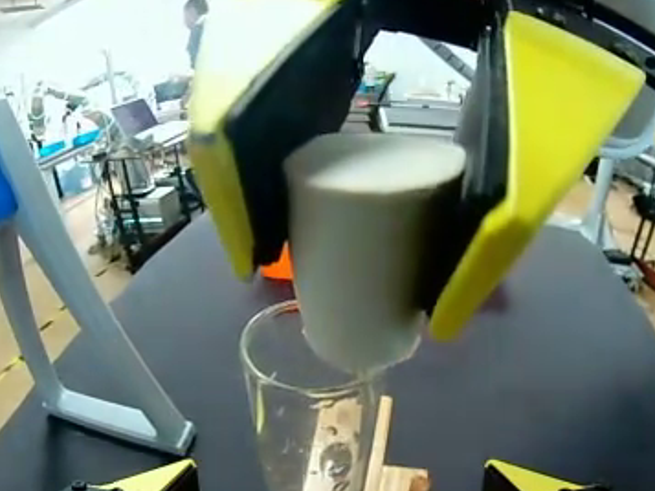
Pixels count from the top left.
Range to point (88, 55)? No need to be exact.
3761 mm
Relative to the camera, is point (296, 43) nearer than point (149, 250)? Write 1 for yes and 0 for no.
1
Which one is farther, camera-wise: point (465, 343) or point (87, 112)?
point (87, 112)
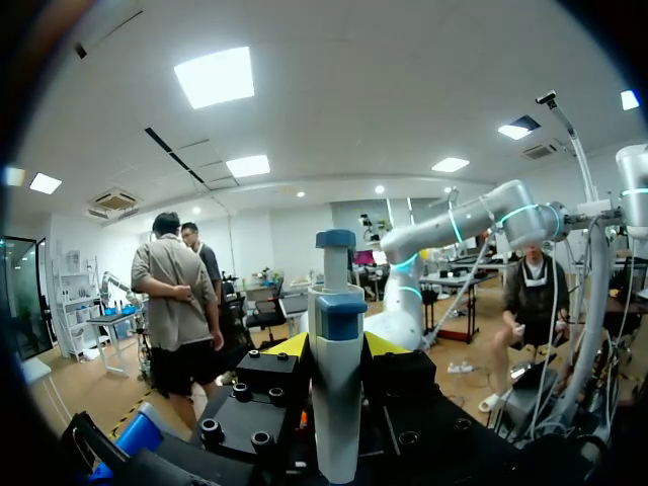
Range to point (231, 268)? No need to be exact.
4826 mm
Relative to the camera, is point (216, 242) nearer than point (424, 212)? Write 1 for yes and 0 for no.
1
